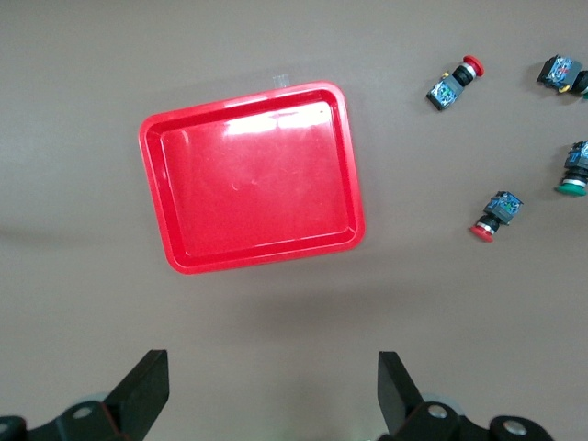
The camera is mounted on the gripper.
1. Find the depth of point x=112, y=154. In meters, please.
It's 0.597 meters away.
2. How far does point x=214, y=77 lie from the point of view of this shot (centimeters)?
Roughly 56.6 centimeters.
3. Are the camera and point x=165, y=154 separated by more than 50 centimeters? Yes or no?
Yes.
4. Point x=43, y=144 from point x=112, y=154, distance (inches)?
Roughly 4.8 inches in a straight line.
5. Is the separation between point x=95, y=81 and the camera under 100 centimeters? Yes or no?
Yes.
